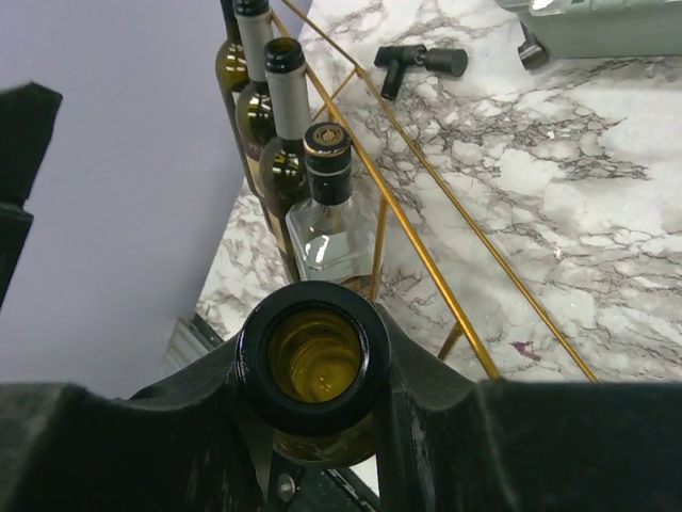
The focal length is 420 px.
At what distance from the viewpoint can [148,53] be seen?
1.907ft

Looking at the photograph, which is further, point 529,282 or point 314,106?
point 314,106

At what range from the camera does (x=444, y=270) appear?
430mm

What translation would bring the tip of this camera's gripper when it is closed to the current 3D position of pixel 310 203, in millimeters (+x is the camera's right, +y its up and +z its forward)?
(-20, 62, 169)

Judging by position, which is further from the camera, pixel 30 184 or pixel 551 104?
pixel 551 104

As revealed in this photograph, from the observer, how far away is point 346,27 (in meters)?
0.605

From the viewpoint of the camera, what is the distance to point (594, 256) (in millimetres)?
343

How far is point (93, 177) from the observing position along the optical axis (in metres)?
0.584

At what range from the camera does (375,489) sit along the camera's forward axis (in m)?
0.435

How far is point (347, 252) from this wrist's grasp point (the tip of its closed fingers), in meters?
0.157

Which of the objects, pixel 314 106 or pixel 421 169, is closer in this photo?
pixel 421 169

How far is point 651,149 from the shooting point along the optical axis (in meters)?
0.329

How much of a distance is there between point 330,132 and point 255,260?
0.422 meters

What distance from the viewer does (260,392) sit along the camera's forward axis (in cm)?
9.6

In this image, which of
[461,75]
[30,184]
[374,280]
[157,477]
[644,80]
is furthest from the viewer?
[461,75]

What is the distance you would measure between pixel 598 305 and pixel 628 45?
21.0 cm

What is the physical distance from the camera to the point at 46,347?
614 mm

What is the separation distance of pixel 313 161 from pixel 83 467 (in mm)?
223

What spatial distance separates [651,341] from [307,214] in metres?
0.273

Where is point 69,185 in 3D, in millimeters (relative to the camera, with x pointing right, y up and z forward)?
(-377, 102, 567)

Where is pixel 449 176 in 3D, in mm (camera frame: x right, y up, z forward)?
(112, 88, 447)

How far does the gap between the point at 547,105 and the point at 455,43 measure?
0.145m

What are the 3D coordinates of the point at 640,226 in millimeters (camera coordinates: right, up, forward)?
(233, 25, 325)

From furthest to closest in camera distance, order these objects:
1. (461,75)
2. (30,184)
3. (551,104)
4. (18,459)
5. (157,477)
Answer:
(461,75) → (551,104) → (30,184) → (157,477) → (18,459)

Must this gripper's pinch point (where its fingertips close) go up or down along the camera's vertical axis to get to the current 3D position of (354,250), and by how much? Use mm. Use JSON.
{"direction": "up", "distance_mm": 26}

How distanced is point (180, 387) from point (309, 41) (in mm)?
691

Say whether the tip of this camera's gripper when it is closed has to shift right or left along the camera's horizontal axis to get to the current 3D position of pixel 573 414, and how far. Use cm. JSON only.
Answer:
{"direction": "right", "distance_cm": 2.4}
